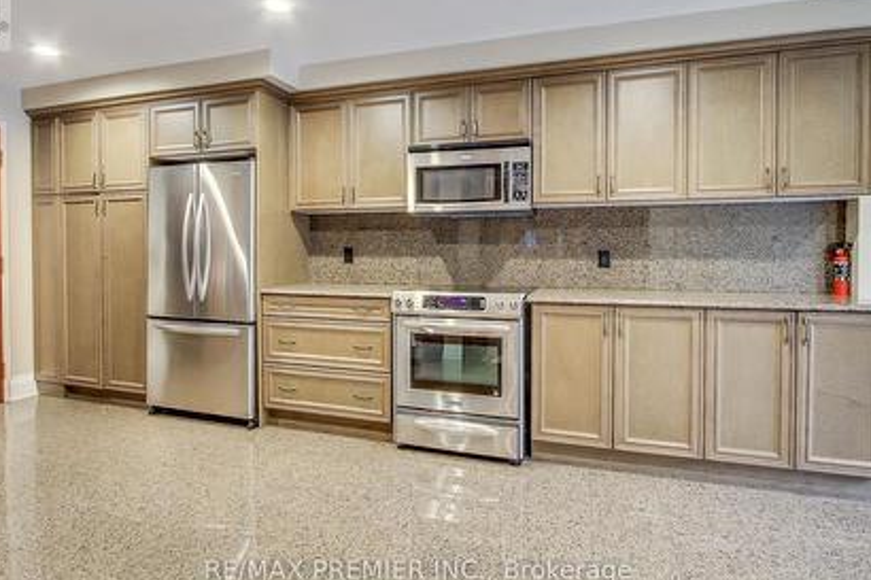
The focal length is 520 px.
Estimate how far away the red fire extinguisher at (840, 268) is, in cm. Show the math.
Edge pixels: (840, 243), (840, 300)
Physical span ≈ 32.6 cm
Span in pixels = 300 - 243 = 57 px
Depth = focal length × physical span / span in pixels = 520 × 32.6 / 57 = 297.4 cm
